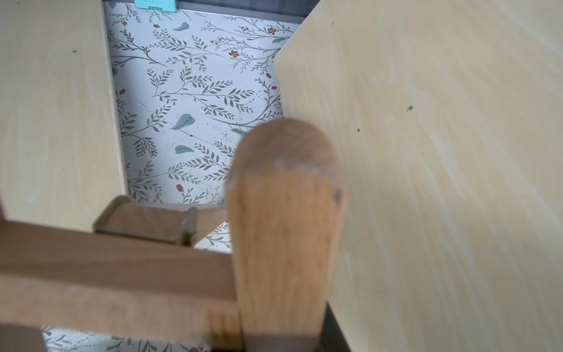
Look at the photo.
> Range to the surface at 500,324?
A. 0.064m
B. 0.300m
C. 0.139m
C
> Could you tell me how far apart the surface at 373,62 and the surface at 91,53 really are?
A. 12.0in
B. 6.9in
A
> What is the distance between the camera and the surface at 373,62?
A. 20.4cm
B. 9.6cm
A
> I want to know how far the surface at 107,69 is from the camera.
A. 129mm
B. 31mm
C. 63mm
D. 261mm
D
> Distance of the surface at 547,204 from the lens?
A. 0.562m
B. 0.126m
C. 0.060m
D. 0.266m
B
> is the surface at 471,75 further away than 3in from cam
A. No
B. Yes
B
